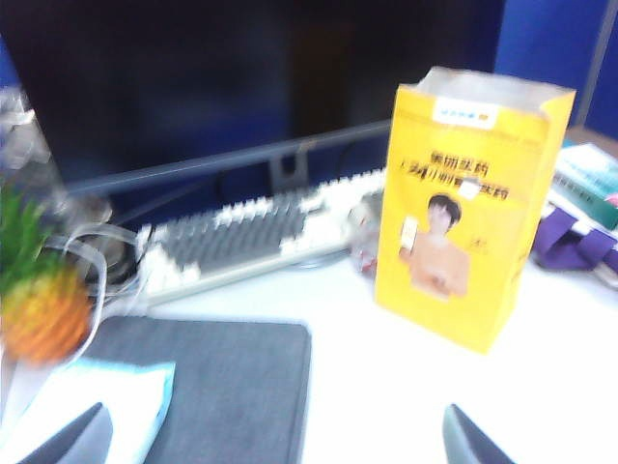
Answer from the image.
Operator: How far ahead, along the approach direction, is the yellow paper bag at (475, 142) from the gripper fingers?
Robot: 32.5 cm
Operator: Where does the yellow paper bag sit laterally compared with the fingertips?
Robot: right: 15.0 cm
